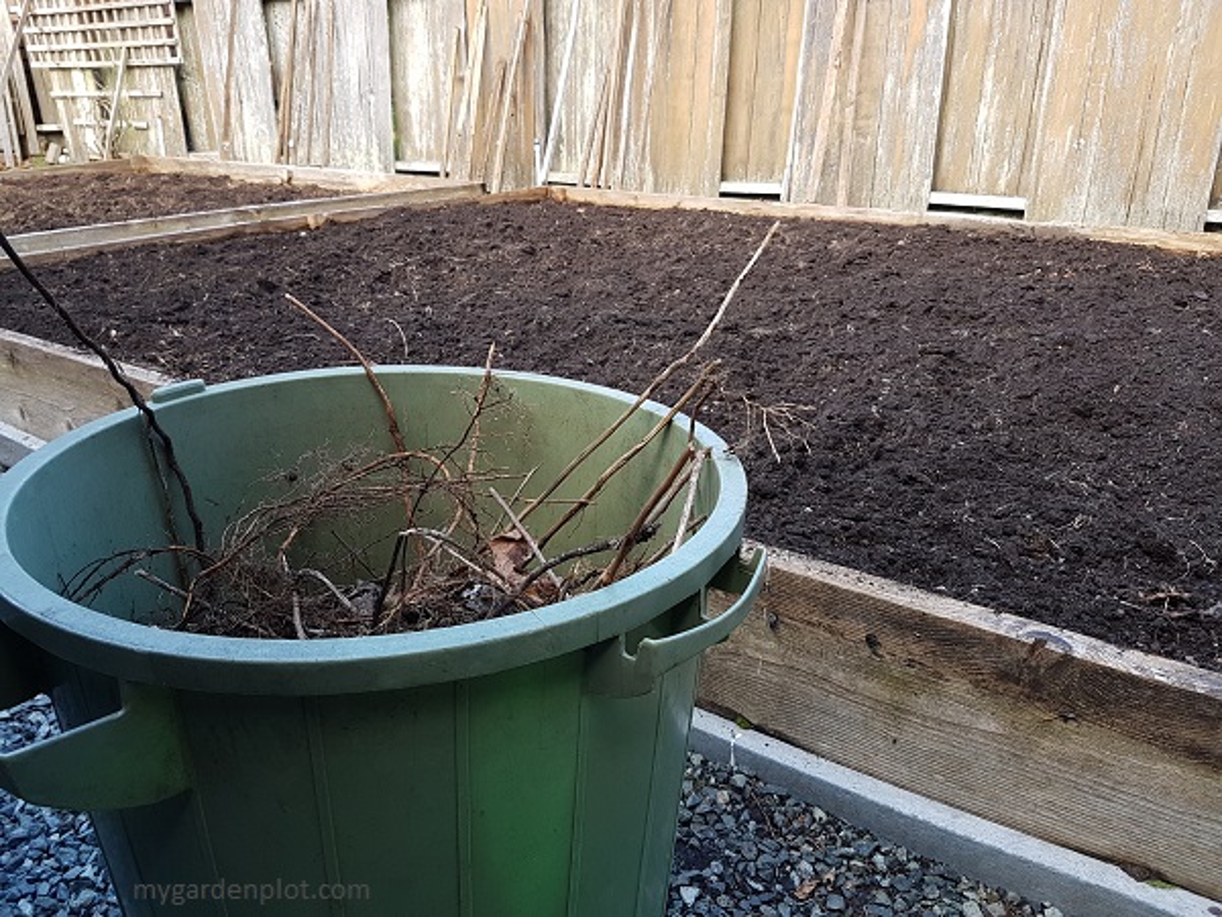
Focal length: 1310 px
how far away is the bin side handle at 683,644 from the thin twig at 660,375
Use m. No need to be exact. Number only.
0.39
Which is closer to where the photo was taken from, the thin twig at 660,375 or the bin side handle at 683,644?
bin side handle
